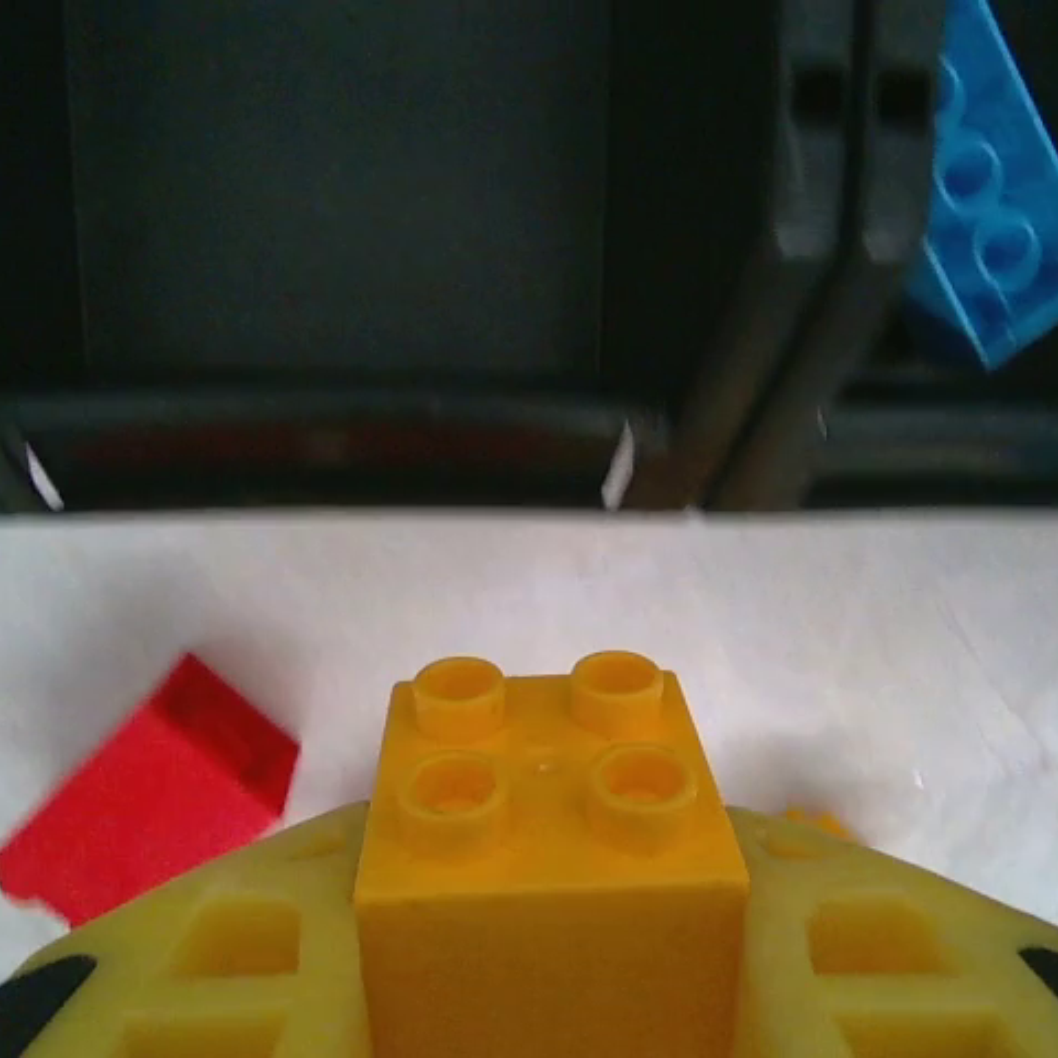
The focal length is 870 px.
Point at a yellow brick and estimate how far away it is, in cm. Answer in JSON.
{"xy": [549, 898], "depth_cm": 6.4}
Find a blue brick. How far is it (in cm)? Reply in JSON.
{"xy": [1015, 258], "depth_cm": 16.2}
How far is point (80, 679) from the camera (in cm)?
17.1
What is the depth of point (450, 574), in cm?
17.9
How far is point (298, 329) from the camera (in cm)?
16.5
